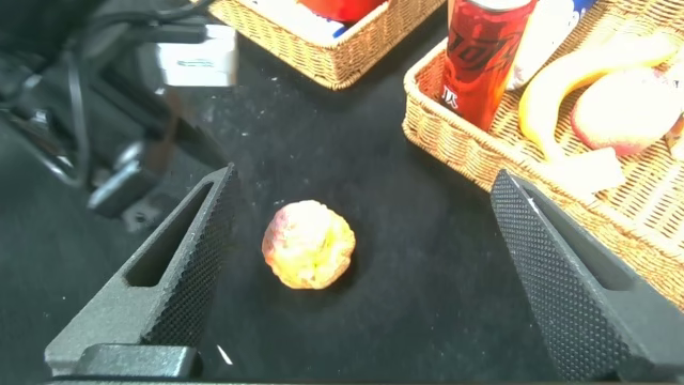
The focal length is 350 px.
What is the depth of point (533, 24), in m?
0.362
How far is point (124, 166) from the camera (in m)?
0.205
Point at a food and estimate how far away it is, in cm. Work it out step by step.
Pixel: (310, 241)
Endpoints: (271, 222), (344, 271)
Span in the image = sqrt((344 - 271)^2 + (271 - 222)^2) = 88 px
Physical span: about 7.4 cm
Distance from the camera = focal length * physical span / span in the image = 350 * 7.4 / 88 = 29.4 cm
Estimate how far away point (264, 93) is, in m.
0.435
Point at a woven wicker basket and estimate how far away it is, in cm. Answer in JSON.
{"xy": [613, 213], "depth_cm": 24.0}
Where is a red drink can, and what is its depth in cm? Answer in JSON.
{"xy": [487, 20], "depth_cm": 23.3}
